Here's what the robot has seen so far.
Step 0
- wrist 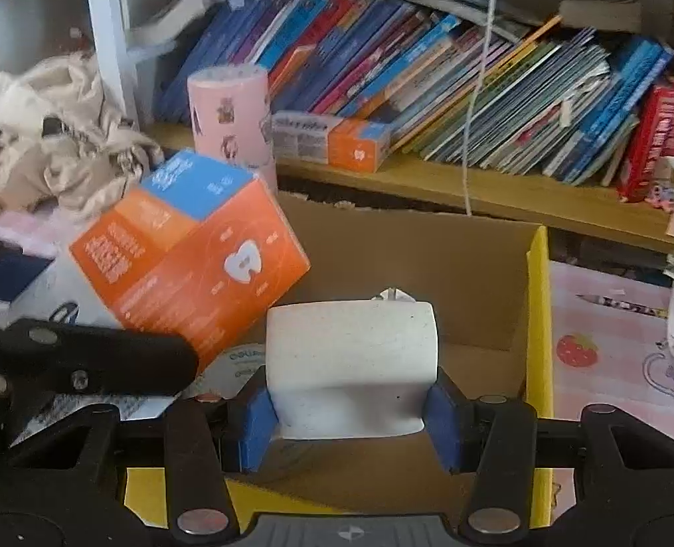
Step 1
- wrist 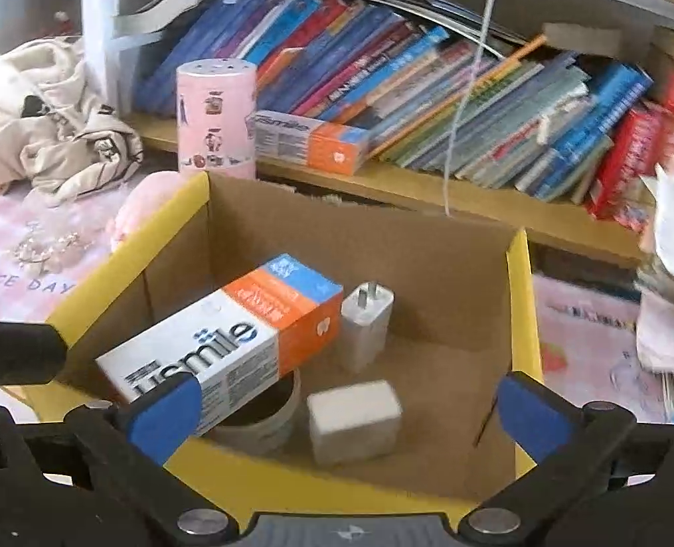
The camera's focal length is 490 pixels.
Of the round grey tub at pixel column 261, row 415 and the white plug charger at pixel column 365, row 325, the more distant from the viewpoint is the white plug charger.
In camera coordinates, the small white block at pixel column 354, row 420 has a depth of 28.3cm.
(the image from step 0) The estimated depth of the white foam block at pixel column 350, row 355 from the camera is 13.2cm.
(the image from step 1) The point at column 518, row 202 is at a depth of 55.0cm.
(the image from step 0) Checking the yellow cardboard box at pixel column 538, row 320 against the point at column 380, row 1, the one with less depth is the yellow cardboard box at pixel column 538, row 320.
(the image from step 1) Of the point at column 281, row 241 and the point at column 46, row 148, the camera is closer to the point at column 281, row 241.
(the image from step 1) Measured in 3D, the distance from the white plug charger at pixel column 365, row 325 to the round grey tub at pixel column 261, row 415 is 9.6cm.
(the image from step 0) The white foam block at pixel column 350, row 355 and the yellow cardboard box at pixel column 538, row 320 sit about 15.4cm from each other.
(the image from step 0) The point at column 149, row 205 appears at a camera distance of 14.7cm.
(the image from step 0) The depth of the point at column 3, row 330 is 9.0cm.
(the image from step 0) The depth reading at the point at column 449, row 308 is 36.9cm.
